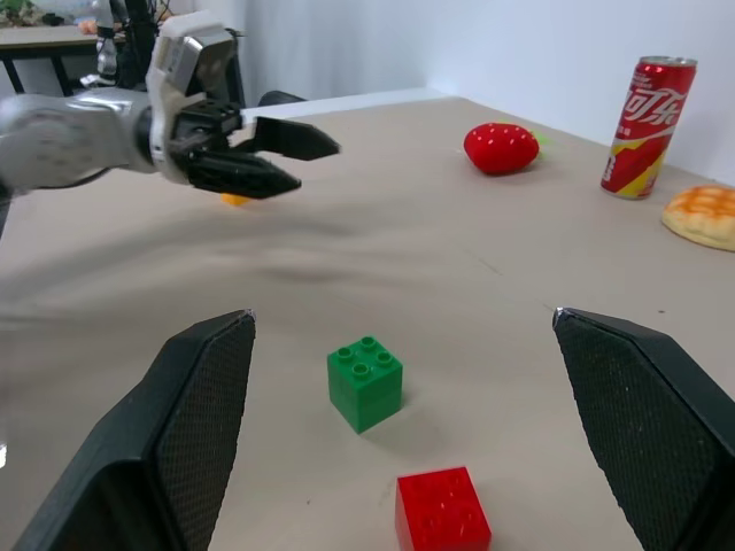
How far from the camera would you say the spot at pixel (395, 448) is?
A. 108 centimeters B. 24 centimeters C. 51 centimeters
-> B
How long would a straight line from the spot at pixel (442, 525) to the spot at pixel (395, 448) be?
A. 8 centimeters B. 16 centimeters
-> A
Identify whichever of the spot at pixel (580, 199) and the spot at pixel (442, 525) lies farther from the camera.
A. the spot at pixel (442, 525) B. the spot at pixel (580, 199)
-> B
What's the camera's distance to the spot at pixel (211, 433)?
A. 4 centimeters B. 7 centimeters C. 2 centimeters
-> B
